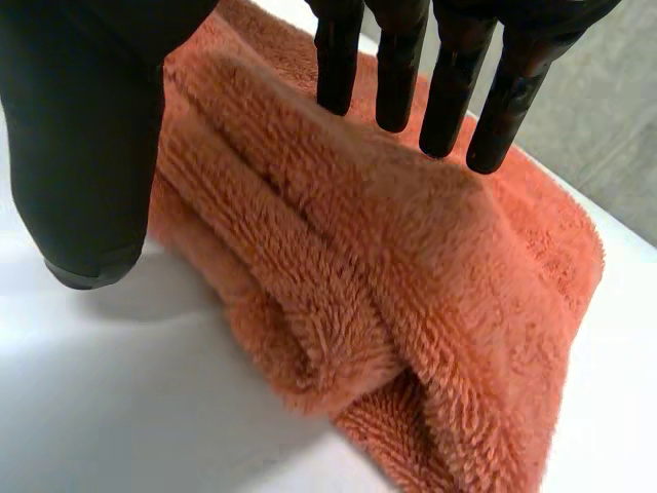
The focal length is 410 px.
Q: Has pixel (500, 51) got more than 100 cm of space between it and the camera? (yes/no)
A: no
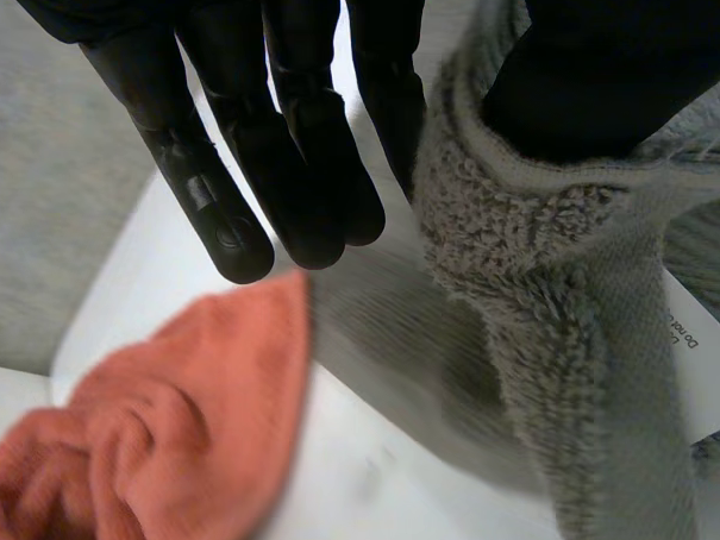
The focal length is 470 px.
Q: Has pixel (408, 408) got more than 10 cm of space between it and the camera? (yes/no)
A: yes
